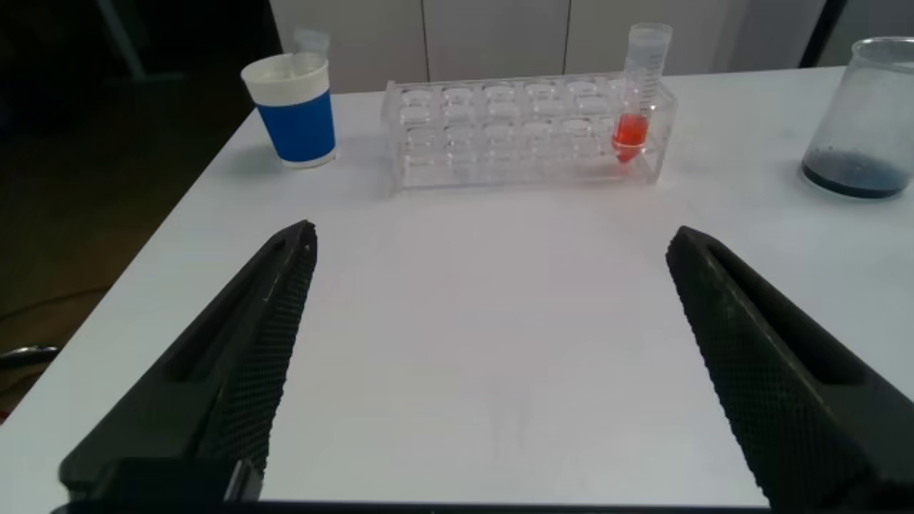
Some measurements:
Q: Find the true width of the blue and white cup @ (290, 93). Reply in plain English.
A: Edge to edge, the blue and white cup @ (290, 93) spans 6.3 centimeters.
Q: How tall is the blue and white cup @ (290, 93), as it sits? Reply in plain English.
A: The blue and white cup @ (290, 93) stands 9.2 centimeters high.
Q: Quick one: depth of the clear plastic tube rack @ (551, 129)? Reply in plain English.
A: The camera is separated from the clear plastic tube rack @ (551, 129) by 39.3 centimeters.
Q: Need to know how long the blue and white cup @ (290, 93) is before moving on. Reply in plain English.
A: The estimate for the length of the blue and white cup @ (290, 93) is 10.9 centimeters.
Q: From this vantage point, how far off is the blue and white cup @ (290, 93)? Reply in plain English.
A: Seen from the camera, the blue and white cup @ (290, 93) lies at a depth of 40.5 centimeters.
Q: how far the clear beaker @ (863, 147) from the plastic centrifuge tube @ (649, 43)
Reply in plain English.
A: The actual distance between the clear beaker @ (863, 147) and the plastic centrifuge tube @ (649, 43) is close to 18.6 centimeters.
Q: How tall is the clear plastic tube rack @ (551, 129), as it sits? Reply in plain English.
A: The clear plastic tube rack @ (551, 129) stands 7.2 centimeters high.
